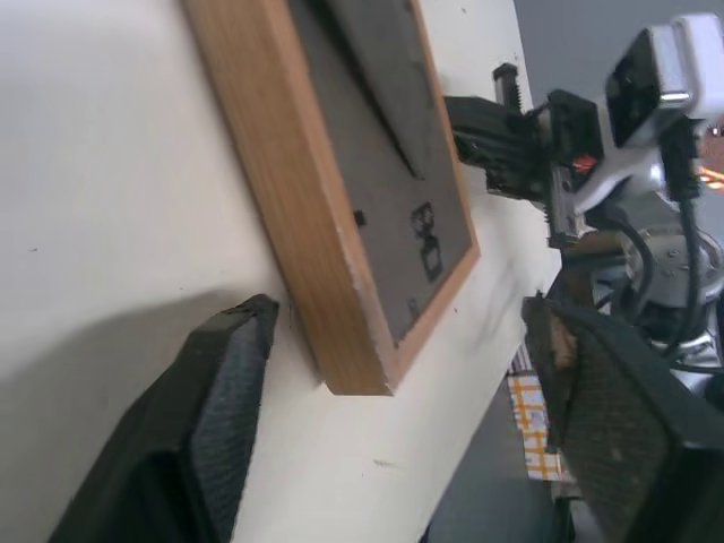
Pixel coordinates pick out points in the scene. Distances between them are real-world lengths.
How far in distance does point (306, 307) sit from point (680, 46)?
0.580ft

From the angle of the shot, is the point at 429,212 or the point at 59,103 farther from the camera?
the point at 429,212

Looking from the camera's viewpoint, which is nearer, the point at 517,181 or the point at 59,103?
the point at 59,103

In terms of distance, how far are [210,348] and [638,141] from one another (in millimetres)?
214

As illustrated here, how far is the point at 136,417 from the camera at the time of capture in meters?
0.06

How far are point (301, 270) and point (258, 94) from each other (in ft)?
0.14

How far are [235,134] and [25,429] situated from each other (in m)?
0.07

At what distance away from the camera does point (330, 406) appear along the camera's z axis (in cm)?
13.1

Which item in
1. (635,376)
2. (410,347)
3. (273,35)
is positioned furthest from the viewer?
(410,347)

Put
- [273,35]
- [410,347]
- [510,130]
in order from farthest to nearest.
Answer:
[510,130], [410,347], [273,35]

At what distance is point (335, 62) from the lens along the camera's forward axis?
0.11m

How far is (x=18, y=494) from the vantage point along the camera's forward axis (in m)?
0.07

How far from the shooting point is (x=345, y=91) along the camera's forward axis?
0.11 m

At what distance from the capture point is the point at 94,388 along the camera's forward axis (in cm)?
7.8

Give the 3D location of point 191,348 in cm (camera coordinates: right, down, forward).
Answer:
(-2.8, 1.3, 7.3)

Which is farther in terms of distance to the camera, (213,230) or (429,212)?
(429,212)

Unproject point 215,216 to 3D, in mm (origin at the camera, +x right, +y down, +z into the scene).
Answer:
(-36, -14, 111)

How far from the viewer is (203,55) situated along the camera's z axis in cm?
10.2

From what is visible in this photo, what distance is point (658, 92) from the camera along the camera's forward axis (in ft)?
0.57

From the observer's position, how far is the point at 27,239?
0.237ft

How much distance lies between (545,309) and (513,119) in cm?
16.8

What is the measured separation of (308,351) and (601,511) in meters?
0.08

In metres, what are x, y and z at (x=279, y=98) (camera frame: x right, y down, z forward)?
(-0.018, -0.038, 0.097)
